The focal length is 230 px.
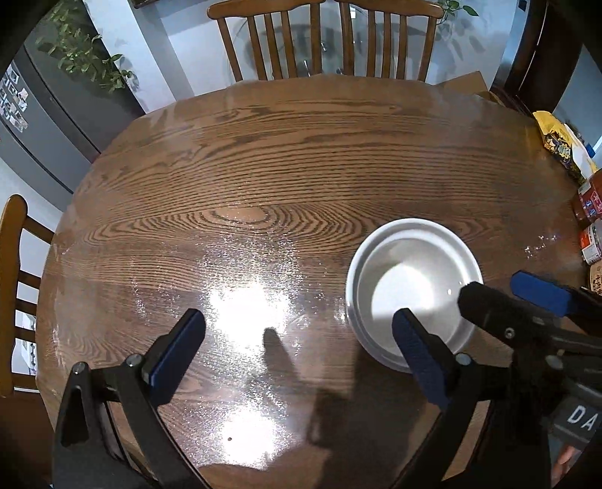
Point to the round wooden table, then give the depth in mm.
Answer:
(286,158), 204 mm

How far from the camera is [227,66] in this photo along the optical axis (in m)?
0.803

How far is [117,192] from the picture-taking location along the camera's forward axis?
8.87 inches

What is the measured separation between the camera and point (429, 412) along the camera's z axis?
0.365ft

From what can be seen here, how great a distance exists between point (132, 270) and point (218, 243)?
0.098 m

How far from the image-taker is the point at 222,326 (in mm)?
152

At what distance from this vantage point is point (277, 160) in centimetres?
20.5

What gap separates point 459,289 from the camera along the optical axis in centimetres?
9.7

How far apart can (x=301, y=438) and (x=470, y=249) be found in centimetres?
19.0

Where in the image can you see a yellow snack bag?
(560, 143)

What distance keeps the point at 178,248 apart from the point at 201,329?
0.106 metres

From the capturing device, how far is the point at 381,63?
2.144ft

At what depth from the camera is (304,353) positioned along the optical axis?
0.460ft

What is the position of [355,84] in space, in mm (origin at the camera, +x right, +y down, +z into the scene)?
(73, -218, 250)

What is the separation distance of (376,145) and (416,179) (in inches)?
2.04

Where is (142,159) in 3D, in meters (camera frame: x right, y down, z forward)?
(-0.215, -0.118, 0.242)

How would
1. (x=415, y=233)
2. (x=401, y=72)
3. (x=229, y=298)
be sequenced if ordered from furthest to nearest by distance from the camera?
(x=401, y=72) → (x=229, y=298) → (x=415, y=233)

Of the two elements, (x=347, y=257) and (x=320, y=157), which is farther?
(x=320, y=157)

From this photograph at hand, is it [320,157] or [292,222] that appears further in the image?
[320,157]
